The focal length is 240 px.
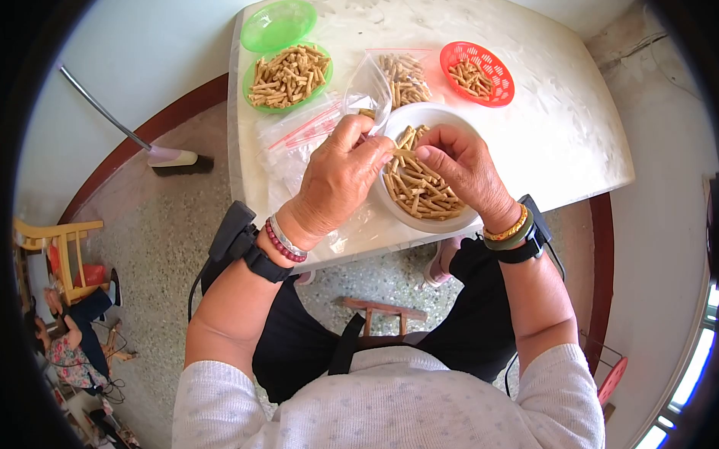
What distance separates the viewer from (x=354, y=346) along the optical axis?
1.219 feet

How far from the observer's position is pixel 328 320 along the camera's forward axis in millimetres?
809

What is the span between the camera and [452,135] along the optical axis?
0.728 ft

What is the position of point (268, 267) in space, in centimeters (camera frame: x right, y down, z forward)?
(-10.0, 4.7, 24.1)

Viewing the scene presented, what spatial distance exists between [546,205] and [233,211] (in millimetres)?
564

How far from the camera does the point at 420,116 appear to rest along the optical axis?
0.340 m

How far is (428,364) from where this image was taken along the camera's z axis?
0.327 meters

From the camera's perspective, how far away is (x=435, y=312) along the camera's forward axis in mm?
818

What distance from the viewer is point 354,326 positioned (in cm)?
46.7

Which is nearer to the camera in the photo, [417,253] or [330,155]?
[330,155]

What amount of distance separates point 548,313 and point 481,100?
0.365 meters

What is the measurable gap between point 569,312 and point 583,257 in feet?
3.901

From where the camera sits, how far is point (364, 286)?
807 mm

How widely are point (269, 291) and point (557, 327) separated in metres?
0.379

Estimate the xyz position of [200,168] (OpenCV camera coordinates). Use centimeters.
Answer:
(-64.1, -22.9, 77.1)

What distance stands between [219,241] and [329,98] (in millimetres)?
283

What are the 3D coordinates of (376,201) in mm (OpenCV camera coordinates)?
(27, -36, 373)

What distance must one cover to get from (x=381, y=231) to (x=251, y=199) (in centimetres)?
22.8

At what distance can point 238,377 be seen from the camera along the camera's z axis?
0.191 meters
